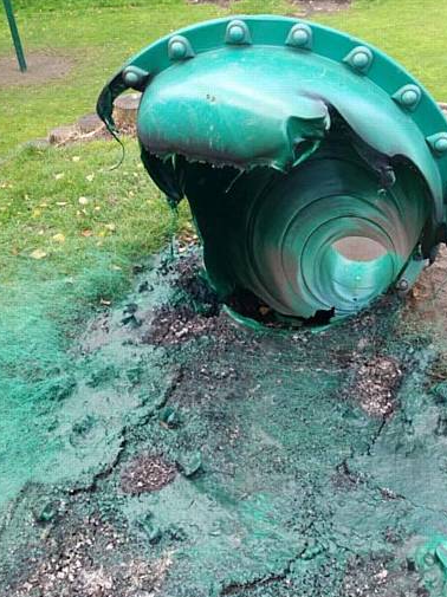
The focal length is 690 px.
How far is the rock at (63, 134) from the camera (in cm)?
779.7
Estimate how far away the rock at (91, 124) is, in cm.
810.9
